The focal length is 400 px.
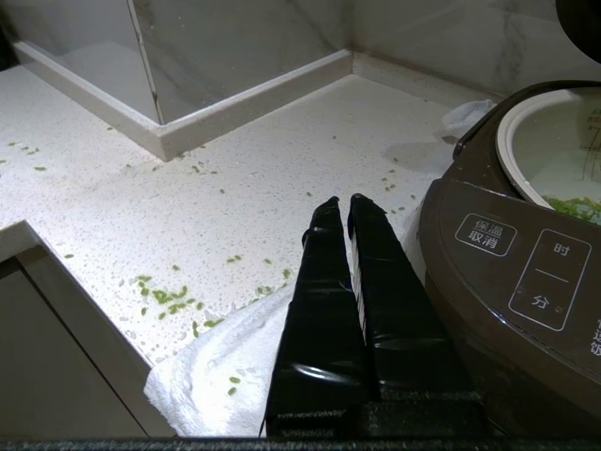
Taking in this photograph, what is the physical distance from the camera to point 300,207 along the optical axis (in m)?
0.485

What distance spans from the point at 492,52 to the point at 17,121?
730mm

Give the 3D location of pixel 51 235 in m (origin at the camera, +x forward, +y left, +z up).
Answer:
(0.459, 0.275, -0.012)

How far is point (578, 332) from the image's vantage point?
0.441 feet

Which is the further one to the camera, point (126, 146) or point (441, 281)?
point (126, 146)

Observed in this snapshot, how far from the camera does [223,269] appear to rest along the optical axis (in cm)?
41.8

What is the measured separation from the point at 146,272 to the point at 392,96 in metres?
0.503

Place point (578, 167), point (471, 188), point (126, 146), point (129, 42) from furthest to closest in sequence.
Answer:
point (126, 146) → point (129, 42) → point (578, 167) → point (471, 188)

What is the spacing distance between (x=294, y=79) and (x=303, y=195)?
0.866 feet

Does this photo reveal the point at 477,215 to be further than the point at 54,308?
No

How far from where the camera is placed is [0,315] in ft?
1.716

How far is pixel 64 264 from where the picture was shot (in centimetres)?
42.9

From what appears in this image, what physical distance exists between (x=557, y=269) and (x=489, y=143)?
6.17 inches

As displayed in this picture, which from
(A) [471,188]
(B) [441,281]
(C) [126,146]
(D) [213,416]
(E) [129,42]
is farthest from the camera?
(C) [126,146]

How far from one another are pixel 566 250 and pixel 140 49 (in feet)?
1.602

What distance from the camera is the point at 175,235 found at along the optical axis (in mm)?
454

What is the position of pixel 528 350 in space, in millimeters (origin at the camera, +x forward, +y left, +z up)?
(135, -78, -43)

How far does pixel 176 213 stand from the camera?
0.481m

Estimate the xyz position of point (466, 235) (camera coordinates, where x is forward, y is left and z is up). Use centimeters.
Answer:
(17.0, -7.2, -0.4)

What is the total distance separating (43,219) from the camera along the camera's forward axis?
1.575 feet

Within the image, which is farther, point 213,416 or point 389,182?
point 389,182

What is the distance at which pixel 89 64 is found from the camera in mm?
605

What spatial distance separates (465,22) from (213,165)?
1.426 ft
